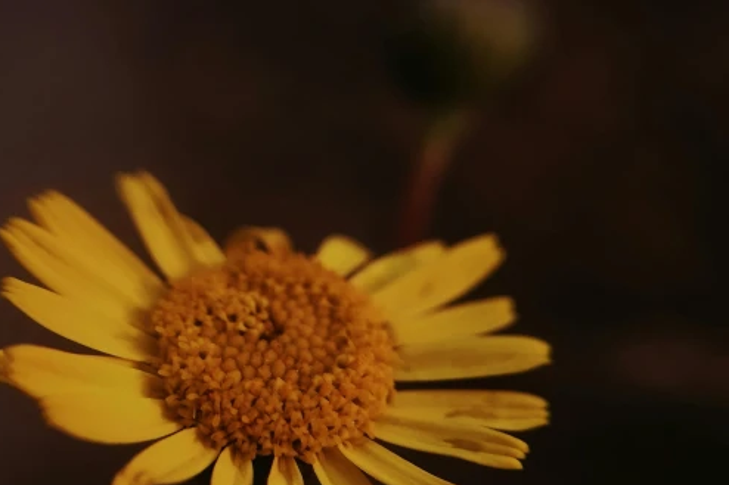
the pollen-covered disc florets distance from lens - 89 millimetres.
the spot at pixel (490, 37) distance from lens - 119 millimetres.
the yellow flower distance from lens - 88 millimetres.
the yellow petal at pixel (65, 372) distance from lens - 83 millimetres.
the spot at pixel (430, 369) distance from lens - 94 millimetres.
